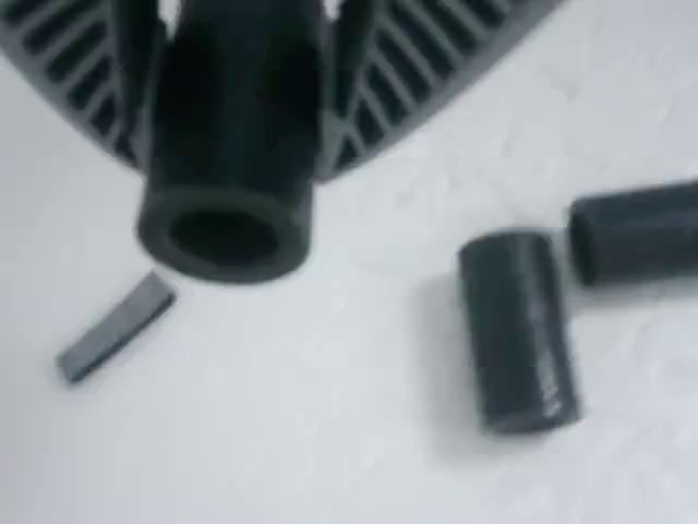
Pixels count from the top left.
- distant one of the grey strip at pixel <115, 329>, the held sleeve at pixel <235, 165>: The grey strip.
